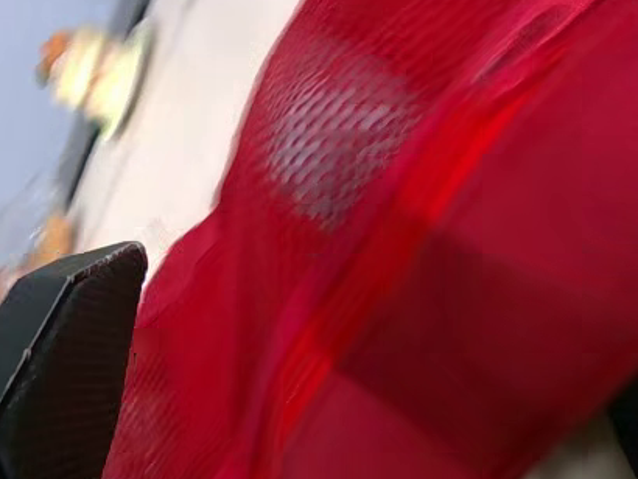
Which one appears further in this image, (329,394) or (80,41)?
(80,41)

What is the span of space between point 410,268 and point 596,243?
0.023m

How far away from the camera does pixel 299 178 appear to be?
128 millimetres

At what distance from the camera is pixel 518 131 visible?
0.255ft

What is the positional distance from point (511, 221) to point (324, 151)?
55 mm

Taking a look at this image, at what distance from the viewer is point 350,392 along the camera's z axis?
3.60 inches

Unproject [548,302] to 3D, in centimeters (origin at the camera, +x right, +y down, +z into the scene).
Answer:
(2.8, 0.8, 7.7)

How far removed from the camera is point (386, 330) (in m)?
0.087

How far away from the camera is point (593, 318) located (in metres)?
0.076

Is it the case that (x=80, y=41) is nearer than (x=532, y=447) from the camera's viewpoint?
No

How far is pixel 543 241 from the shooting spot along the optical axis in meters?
0.076

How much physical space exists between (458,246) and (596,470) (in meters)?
0.036

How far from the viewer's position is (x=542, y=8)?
0.085 meters

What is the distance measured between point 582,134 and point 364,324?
0.038 m

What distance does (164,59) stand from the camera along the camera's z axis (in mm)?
495

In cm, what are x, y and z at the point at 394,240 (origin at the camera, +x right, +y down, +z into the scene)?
(1.0, 0.0, 8.6)

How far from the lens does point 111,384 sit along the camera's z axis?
81 mm

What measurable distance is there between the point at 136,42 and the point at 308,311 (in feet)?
1.680

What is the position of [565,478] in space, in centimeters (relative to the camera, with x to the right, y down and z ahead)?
(3.4, 3.3, 8.5)

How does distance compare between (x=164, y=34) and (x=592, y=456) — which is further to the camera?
(x=164, y=34)
